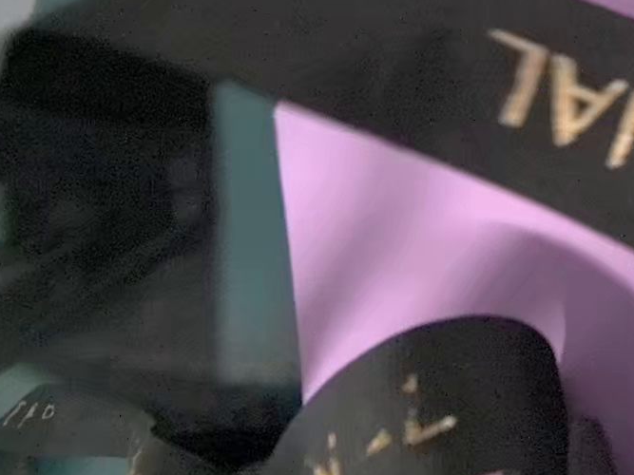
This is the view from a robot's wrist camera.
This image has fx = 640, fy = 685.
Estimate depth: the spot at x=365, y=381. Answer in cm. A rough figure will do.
11cm
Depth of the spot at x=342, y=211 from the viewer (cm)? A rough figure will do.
14cm
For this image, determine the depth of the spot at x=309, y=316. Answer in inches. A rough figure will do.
6in
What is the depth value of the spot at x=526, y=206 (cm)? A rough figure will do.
11cm
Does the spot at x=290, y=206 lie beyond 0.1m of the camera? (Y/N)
Y
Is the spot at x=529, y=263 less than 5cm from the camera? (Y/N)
N
